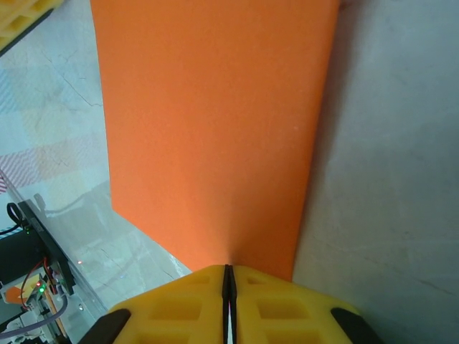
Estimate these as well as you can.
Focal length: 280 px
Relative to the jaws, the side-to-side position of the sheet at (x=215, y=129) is 0.004 m left.
